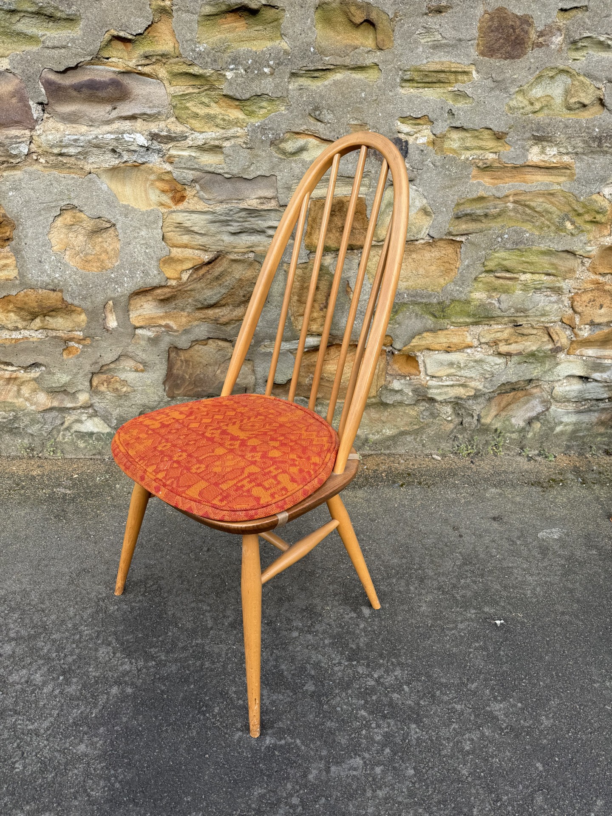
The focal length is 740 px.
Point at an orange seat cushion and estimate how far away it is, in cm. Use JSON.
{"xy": [229, 454], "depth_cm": 126.6}
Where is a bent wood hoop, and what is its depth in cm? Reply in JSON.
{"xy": [378, 286], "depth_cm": 138.6}
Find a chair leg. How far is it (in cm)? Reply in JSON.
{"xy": [252, 627], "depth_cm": 124.9}
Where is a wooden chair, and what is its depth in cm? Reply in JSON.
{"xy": [292, 422], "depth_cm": 140.6}
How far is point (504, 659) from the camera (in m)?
1.433
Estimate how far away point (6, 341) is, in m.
1.891
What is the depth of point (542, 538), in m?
1.774
